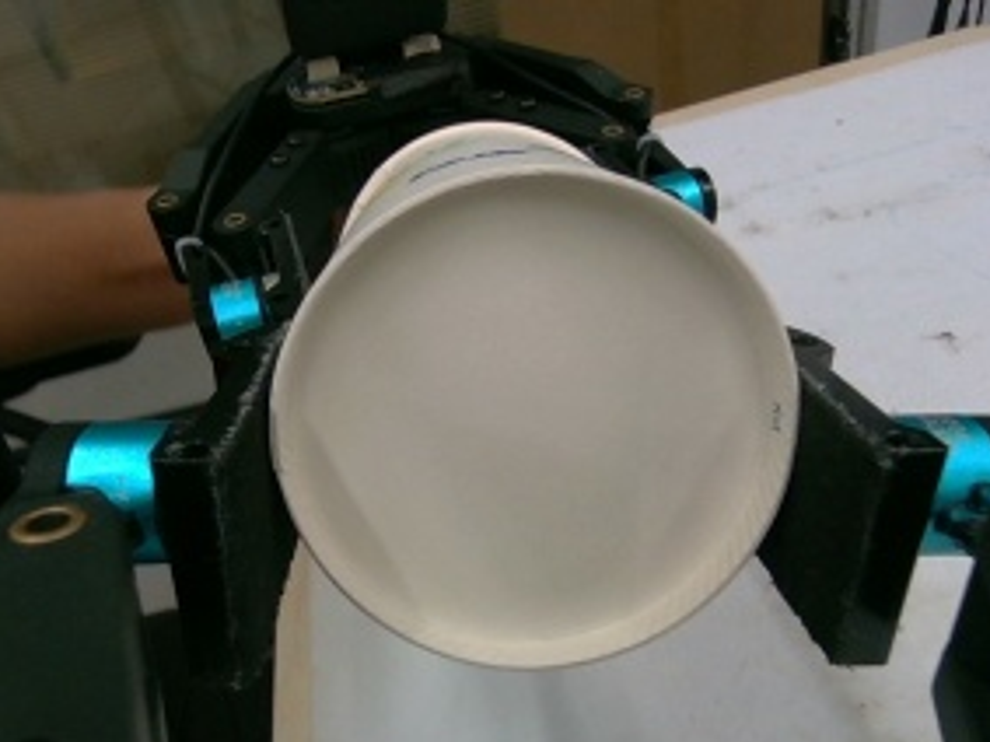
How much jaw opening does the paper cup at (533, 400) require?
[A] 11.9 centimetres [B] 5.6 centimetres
B
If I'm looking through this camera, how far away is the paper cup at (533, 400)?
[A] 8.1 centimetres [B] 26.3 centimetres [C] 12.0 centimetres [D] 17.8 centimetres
A
